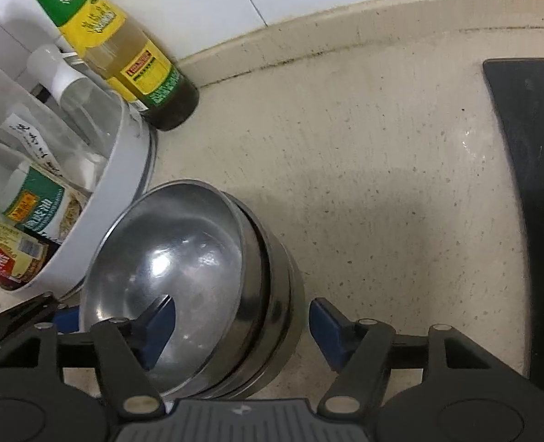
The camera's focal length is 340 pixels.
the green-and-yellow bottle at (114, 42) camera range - 27.6 centimetres
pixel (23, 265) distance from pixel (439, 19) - 47.8 centimetres
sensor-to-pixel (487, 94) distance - 22.0 centimetres
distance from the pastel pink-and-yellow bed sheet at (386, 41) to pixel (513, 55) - no pastel pink-and-yellow bed sheet visible
